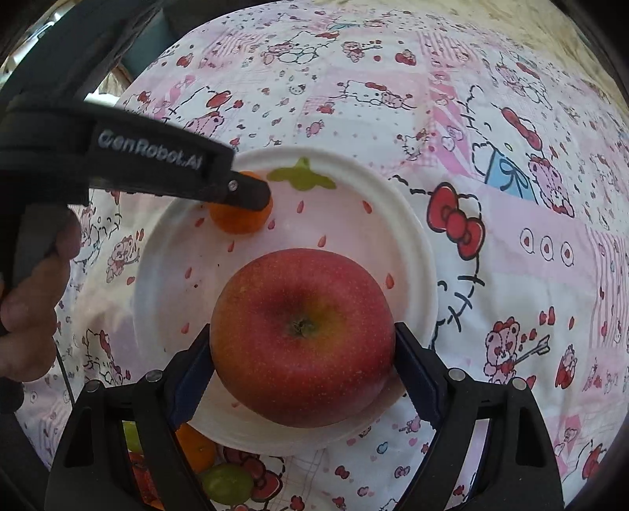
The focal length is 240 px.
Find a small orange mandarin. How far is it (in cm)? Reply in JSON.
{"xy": [230, 219], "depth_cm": 14.9}
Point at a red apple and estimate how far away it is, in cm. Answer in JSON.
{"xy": [302, 336], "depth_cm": 7.2}
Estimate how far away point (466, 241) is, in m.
0.12
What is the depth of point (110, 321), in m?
0.15
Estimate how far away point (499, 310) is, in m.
0.11
